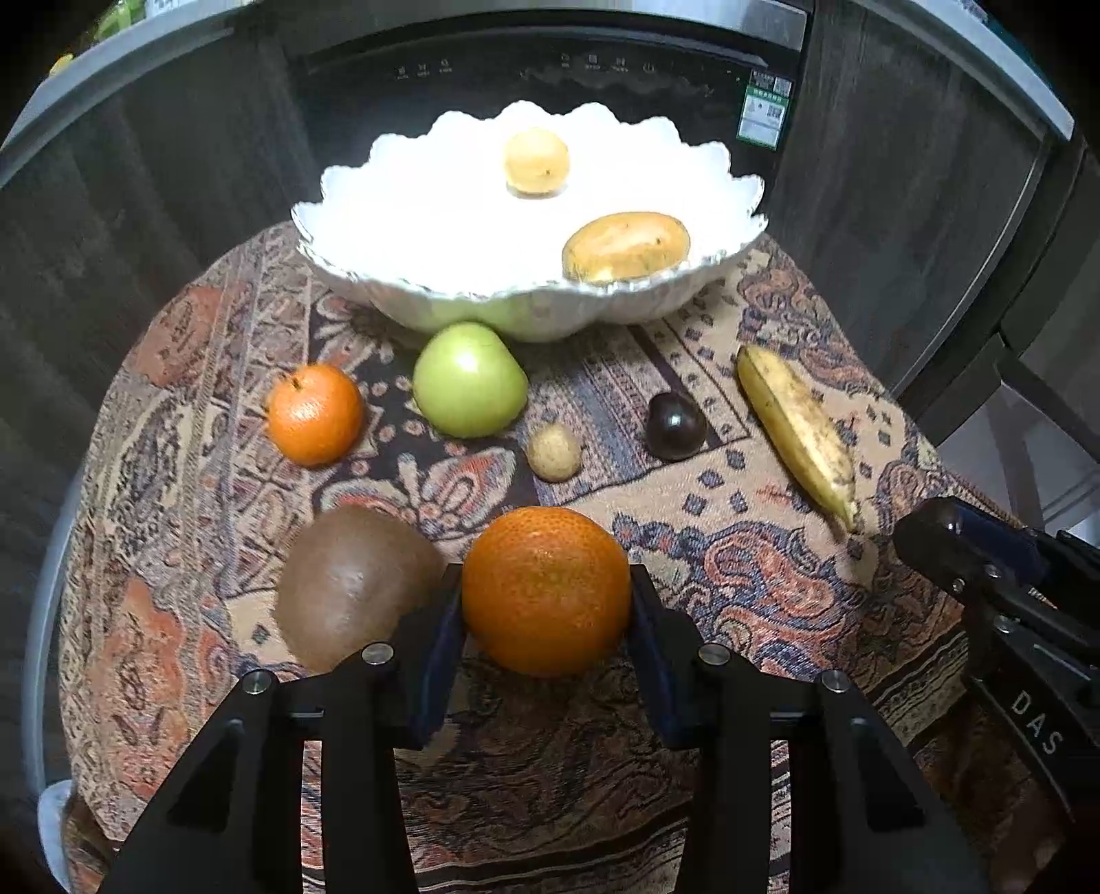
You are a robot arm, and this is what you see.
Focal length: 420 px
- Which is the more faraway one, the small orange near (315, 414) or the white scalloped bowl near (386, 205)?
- the white scalloped bowl
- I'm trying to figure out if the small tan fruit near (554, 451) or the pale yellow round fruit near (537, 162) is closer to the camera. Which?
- the small tan fruit
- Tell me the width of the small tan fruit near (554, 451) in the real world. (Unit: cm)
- 2.2cm
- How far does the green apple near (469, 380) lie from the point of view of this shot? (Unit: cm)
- 15.8cm
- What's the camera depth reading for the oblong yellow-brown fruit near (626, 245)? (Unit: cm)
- 20.1cm
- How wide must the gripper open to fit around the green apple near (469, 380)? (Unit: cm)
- 4.3cm
